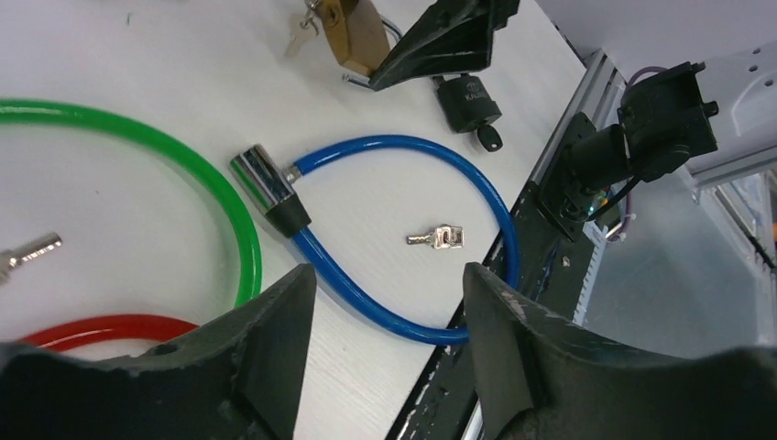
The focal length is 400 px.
Input: does the small key at 306,32 fall within 7.3 inches of gripper tips
True or false?
Output: False
Input: Measure the gap from the fingertips to the brass lock. Tell me briefly.
Output: 6.7 inches away.
